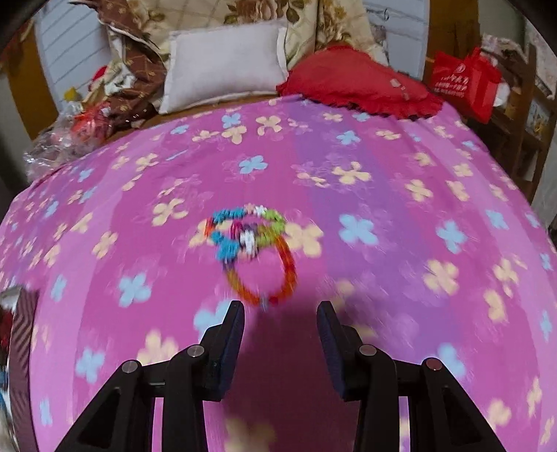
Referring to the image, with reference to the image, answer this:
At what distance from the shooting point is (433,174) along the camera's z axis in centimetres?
25.8

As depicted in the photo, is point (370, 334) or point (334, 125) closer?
point (370, 334)

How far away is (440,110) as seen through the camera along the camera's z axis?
38.7 centimetres

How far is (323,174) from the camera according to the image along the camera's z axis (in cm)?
26.3

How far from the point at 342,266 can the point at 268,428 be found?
0.453 ft

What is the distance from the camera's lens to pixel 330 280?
174 mm

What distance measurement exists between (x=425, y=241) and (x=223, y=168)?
250mm

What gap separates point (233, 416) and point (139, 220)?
0.761 feet

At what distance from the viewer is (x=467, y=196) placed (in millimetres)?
229

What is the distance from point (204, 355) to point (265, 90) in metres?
0.681

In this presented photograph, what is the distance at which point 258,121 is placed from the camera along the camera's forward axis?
1.130ft

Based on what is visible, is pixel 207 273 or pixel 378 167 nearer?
pixel 207 273

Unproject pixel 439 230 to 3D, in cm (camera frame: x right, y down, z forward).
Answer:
(17.2, 0.0, 19.8)

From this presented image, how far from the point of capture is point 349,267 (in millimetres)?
180

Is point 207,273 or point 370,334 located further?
point 207,273

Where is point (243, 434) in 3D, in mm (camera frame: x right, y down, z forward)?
(-23, 136, 100)

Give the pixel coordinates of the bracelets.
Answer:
(254, 251)

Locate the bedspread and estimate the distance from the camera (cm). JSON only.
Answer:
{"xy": [385, 174], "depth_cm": 26.0}

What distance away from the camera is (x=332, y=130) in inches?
13.45
